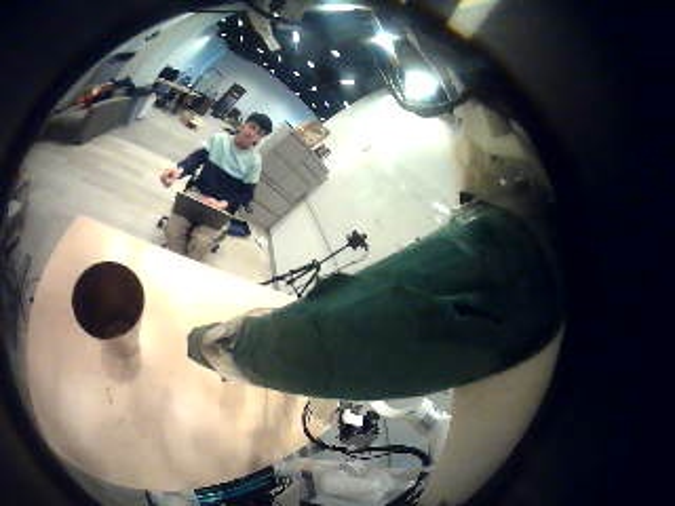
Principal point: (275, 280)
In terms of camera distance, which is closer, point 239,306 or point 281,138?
point 239,306

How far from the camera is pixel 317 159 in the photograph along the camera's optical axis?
65.14 inches

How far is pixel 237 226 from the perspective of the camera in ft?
6.534

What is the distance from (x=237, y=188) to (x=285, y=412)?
136.5 cm

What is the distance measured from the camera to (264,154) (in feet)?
5.116

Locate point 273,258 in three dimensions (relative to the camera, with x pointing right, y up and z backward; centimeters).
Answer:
(-7.5, 31.9, -222.1)

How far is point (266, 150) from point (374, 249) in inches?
64.59

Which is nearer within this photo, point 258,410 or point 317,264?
point 258,410

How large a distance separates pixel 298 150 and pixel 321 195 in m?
0.641

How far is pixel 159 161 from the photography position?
1.434 metres

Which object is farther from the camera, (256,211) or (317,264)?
(256,211)

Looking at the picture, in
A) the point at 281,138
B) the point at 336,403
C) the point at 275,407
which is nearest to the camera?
the point at 336,403

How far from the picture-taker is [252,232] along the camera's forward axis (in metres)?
2.267

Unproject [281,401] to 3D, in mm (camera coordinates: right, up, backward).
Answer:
(12, -480, -526)

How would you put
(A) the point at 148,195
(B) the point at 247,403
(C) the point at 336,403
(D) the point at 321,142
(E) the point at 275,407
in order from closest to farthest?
(C) the point at 336,403, (B) the point at 247,403, (E) the point at 275,407, (A) the point at 148,195, (D) the point at 321,142

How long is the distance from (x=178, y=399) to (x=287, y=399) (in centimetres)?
43.0

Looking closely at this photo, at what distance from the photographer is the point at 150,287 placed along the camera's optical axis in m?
0.392

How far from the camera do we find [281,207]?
7.392ft

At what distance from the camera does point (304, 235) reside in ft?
6.294

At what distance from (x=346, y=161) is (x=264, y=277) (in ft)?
6.375

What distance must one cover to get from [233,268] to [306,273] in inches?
33.94

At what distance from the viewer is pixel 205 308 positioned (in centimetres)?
50.7

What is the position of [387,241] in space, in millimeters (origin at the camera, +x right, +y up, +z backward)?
(906, 329, -1135)
